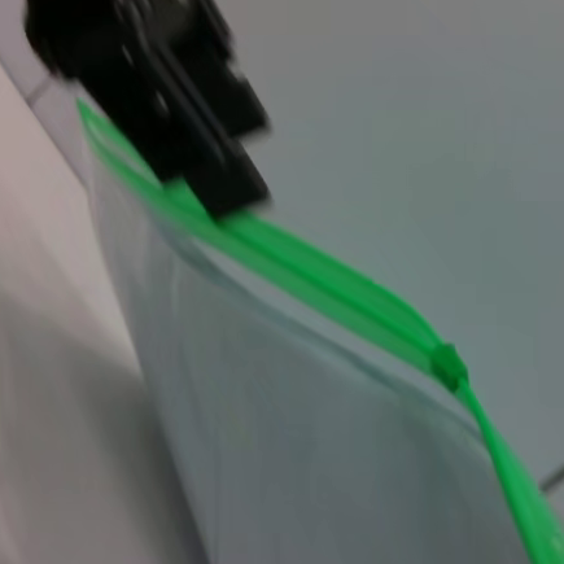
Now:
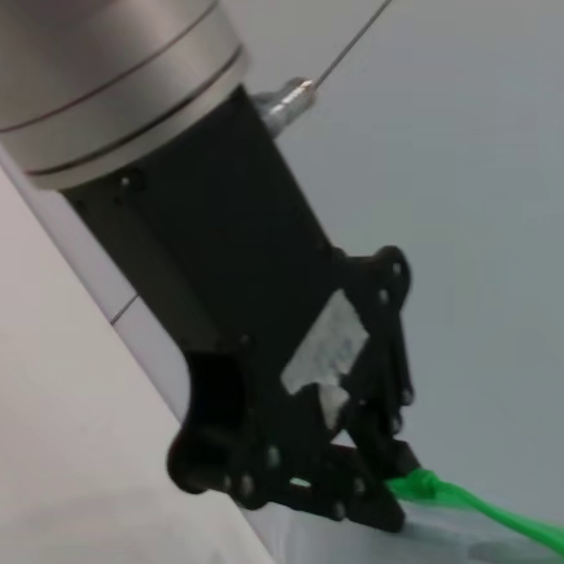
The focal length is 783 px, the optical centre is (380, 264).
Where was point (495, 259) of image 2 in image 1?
[437, 52]
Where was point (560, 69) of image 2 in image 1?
out of view
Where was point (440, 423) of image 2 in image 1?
[367, 218]
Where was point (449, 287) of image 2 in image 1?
[386, 80]
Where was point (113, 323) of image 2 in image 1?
[30, 108]
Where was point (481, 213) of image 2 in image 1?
[426, 1]
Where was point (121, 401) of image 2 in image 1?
[35, 179]
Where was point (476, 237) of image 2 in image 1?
[418, 28]
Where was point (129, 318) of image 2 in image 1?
[47, 103]
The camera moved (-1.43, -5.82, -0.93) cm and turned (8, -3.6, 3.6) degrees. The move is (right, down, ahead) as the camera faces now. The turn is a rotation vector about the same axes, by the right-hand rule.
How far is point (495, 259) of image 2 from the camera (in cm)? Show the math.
Same point in image 1: (437, 52)
Lens distortion: small
Without the rotation = (437, 52) rotated by (-8, 3.6, -3.6) degrees = (475, 160)
Shift in y = 160 - 259 = -99 px
Pixels from centre = 160 - 264 = -104 px
Depth = (focal length * move down - pixels from centre * move ahead) / shift = (783 * (-5.82) - (-104) * (-0.93)) / (-99) = (-4557.06 - 96.72) / (-99) = -4653.78 / (-99) = 47.0 cm
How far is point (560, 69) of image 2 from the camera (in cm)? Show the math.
Same point in image 1: out of view, so can't triangulate
Depth ≈ 47.4 cm
